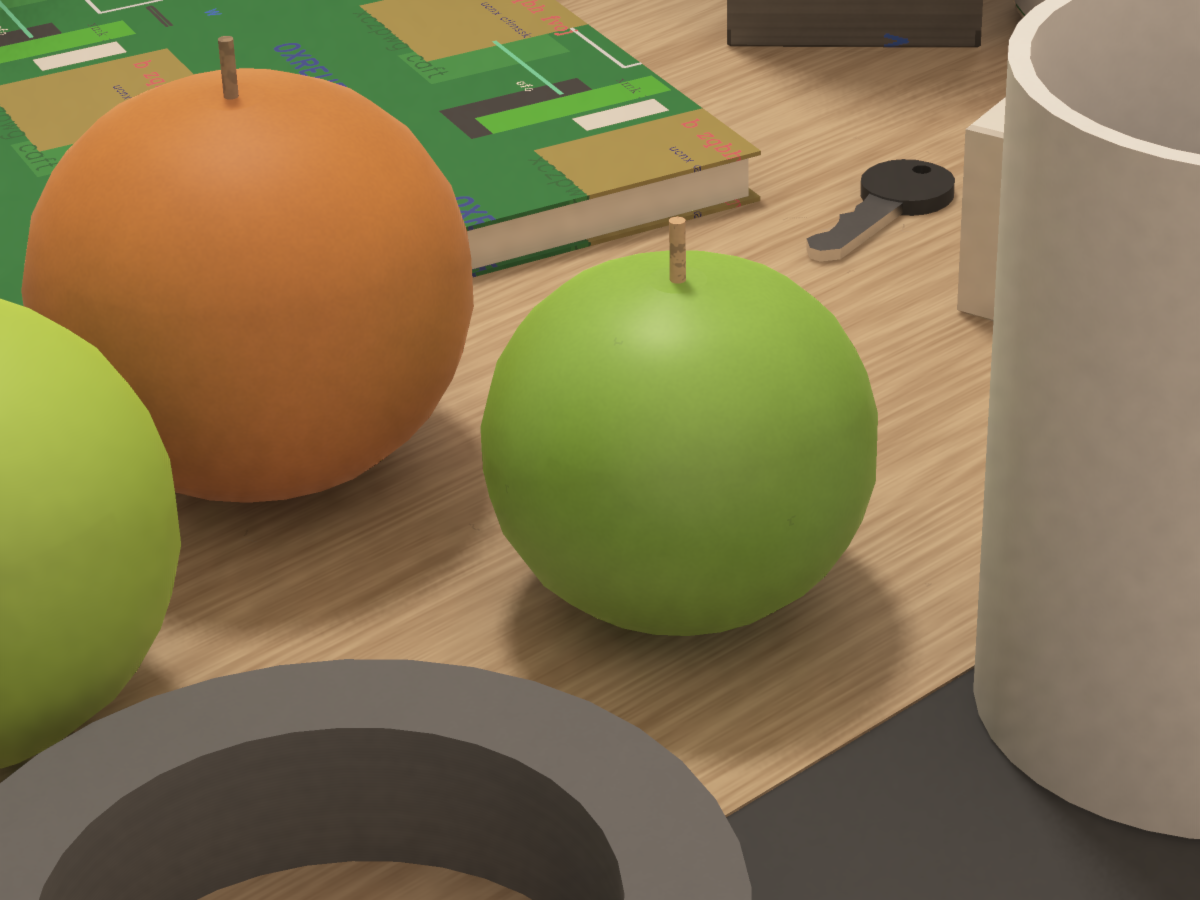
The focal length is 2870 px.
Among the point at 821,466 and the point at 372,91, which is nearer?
the point at 821,466

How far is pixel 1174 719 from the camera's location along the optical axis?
404 mm

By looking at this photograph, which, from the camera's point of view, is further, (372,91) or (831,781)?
(372,91)

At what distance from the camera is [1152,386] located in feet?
1.24

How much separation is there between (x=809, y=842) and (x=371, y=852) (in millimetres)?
63

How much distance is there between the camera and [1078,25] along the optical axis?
1.344 feet

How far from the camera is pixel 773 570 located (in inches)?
17.13

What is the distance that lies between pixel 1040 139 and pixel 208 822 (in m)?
0.15

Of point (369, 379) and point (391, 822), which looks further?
point (369, 379)

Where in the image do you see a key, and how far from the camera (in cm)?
(885, 204), 58.1 cm

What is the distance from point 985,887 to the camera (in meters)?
0.41

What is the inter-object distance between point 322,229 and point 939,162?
0.620 ft

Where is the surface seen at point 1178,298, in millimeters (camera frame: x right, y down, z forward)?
(75, -20, 371)

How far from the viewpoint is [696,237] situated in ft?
1.89

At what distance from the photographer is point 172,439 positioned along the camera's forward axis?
465 millimetres

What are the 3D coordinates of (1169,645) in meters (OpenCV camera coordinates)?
(0.079, 0.027, 0.398)

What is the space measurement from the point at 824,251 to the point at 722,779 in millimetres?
165

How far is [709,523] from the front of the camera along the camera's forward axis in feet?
1.40
